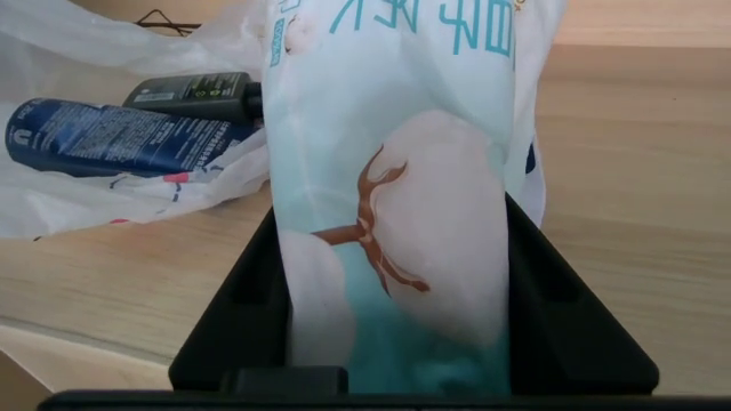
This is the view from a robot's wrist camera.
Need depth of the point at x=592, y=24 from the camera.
About 48.0 cm from the camera.

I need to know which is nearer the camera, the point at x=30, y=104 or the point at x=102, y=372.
the point at x=102, y=372

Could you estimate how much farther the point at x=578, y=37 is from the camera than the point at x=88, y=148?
Close to 22.8 cm.

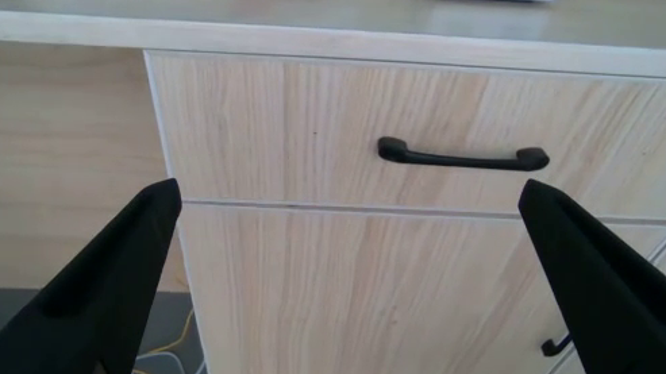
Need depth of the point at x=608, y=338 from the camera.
About 9.0 cm from the camera.

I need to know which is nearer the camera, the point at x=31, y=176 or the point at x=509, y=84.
the point at x=509, y=84

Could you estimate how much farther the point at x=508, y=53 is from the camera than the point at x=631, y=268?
Close to 18.4 cm.

